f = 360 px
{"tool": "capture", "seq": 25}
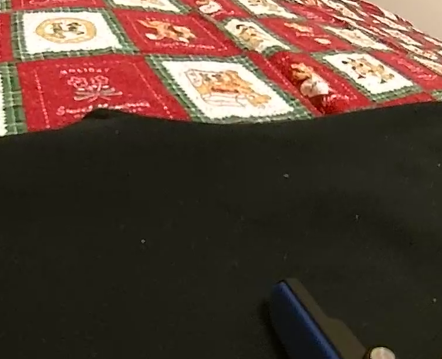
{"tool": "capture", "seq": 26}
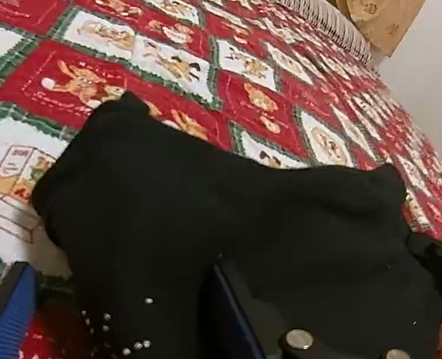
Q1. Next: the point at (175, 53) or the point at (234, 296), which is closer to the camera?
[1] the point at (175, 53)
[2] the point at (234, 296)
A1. [2]

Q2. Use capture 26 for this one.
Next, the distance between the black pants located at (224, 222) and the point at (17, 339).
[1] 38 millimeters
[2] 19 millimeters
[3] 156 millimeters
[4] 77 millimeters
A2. [4]

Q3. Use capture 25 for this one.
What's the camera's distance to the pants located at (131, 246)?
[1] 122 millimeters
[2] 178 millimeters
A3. [1]

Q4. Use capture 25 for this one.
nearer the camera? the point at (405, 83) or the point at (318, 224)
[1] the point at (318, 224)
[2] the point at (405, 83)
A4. [1]

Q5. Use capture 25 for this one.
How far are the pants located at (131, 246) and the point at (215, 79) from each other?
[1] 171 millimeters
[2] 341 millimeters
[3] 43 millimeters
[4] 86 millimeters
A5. [1]

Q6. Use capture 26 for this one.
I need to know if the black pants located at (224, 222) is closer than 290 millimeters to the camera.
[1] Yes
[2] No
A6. [1]

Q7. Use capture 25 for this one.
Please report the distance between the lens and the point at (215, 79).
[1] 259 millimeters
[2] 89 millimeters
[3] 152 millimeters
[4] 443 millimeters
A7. [1]

